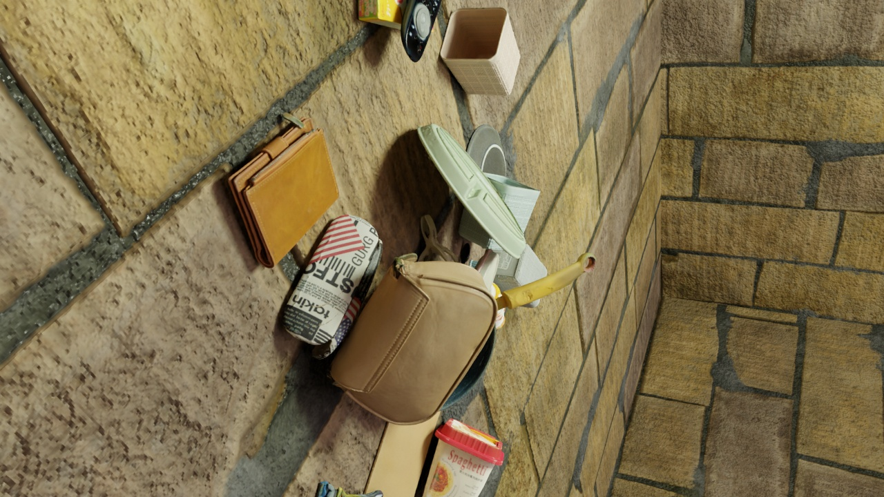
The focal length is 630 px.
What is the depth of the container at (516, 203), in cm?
104.4
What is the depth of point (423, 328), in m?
0.69
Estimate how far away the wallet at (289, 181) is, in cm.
64.4
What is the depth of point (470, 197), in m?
0.87
